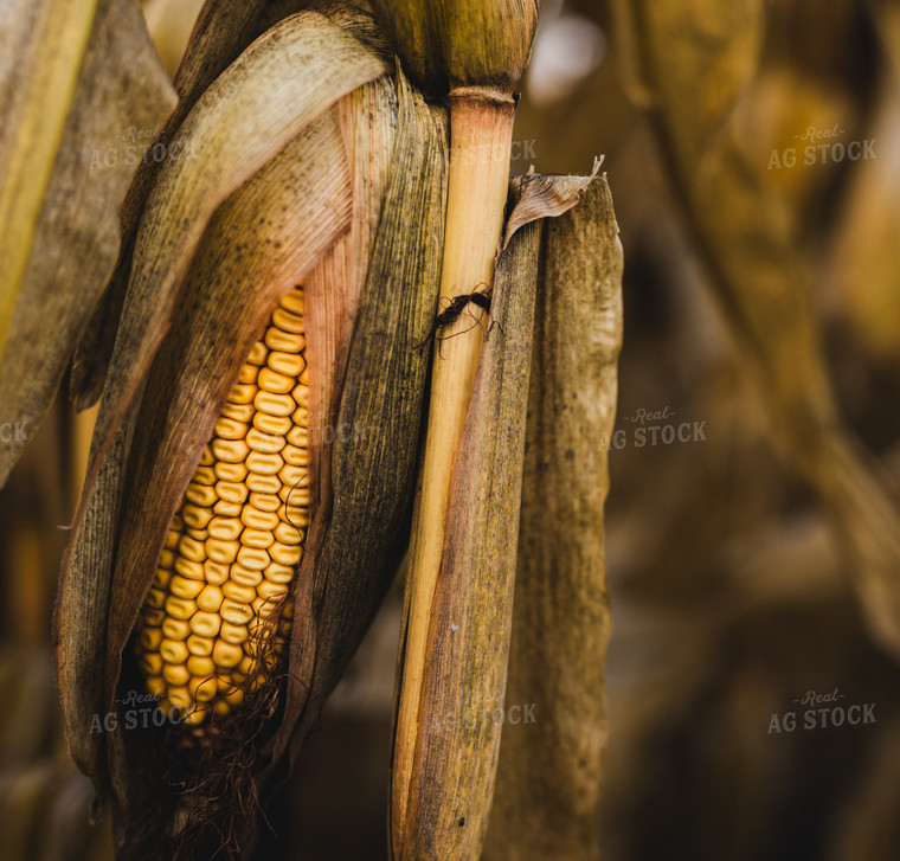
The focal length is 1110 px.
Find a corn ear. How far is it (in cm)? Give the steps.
Location: (237, 537)
Endpoints: (187, 721), (297, 288)
Apparent size = √((297 - 187)² + (721 - 288)²) = 447 px
Real size ≈ 9.8 cm
Distance = focal length × real size / apparent size = 1110 × 9.8 / 447 = 24.3 cm
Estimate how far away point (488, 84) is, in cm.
23.6
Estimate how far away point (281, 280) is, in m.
0.231
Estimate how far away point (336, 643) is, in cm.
24.6
